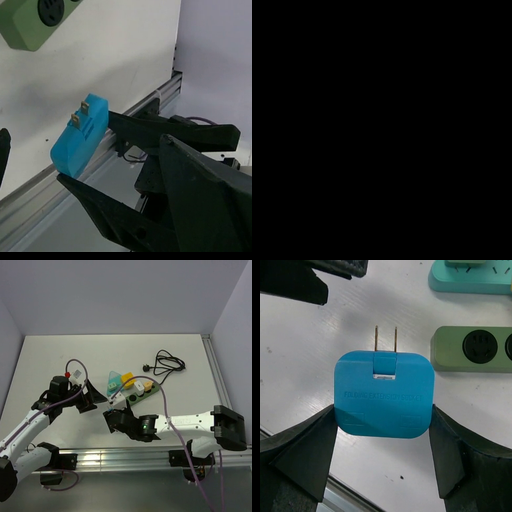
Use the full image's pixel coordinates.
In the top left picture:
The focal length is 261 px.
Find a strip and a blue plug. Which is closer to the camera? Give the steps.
Strip: pixel (48, 6), depth ≈ 25.5 cm
Blue plug: pixel (78, 135), depth ≈ 19.4 cm
Depths: 19.4 < 25.5
Closer: blue plug
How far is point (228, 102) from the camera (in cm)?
74.9
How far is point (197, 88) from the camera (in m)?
0.789
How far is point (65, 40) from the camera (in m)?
0.333
